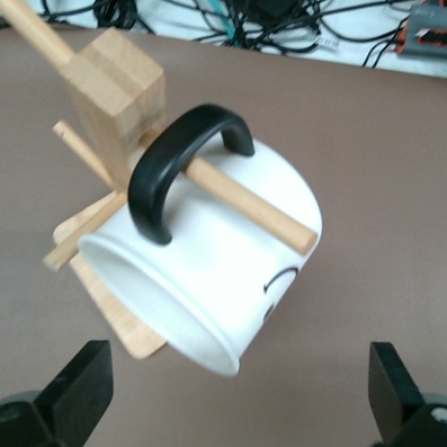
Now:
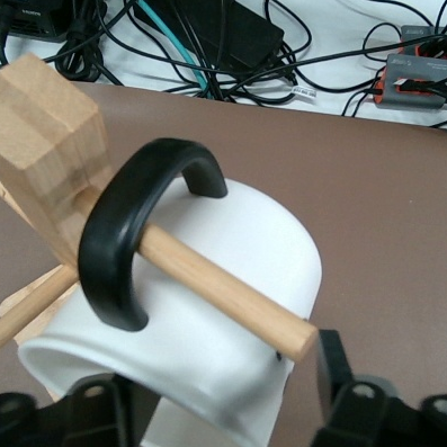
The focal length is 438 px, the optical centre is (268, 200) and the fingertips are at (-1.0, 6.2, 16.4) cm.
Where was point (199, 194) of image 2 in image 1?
[232, 150]
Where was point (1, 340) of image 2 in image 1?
[76, 247]
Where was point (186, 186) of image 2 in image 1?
[222, 142]
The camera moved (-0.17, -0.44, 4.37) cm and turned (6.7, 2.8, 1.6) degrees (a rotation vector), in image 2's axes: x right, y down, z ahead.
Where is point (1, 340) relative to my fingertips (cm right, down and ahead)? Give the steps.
Match in image 1: (76, 247)
Lens distortion: small
With the camera's turn undone = (76, 247) rotated by (-6.7, -2.8, -1.6) degrees = (48, 307)
Shift in x = 48 - 1 = 47 px
Pixels from centre = 48 - 268 = -220 px
Depth = (focal length * move right - pixels from centre * move ahead) / shift = (438 * (-0.17) - (-220) * 4.37) / 47 = (-74.46 - (-961.4)) / 47 = 886.94 / 47 = 18.9 cm
Right of the camera = (x - centre x) * depth / focal length = (1 - 268) * 18.9 / 438 = -11.5 cm
Down from the camera = (y - centre y) * depth / focal length = (340 - 200) * 18.9 / 438 = 6.0 cm
Offset = (right, down, depth) - fingertips = (-11.5, 6.0, 18.9) - (-1.0, 6.2, 16.4) = (-10.5, -0.2, 2.5) cm
Between the fingers? no
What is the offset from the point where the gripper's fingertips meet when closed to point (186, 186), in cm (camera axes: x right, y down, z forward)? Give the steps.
Match in image 1: (222, 142)
Lens distortion: small
With the camera's turn undone = (222, 142) rotated by (-6.7, -2.8, -1.6) degrees = (200, 195)
Shift in x = 200 - 186 = 14 px
Pixels from centre = 200 - 268 = -68 px
Depth = (focal length * move right - pixels from centre * move ahead) / shift = (438 * (-0.17) - (-68) * 4.37) / 14 = (-74.46 - (-297.16)) / 14 = 222.7 / 14 = 15.9 cm
Right of the camera = (x - centre x) * depth / focal length = (186 - 268) * 15.9 / 438 = -3.0 cm
Down from the camera = (y - centre y) * depth / focal length = (186 - 200) * 15.9 / 438 = -0.5 cm
Offset = (right, down, depth) - fingertips = (-3.0, -0.5, 15.9) - (-1.0, 6.2, 16.4) = (-2.0, -6.7, -0.5) cm
Between the fingers? no
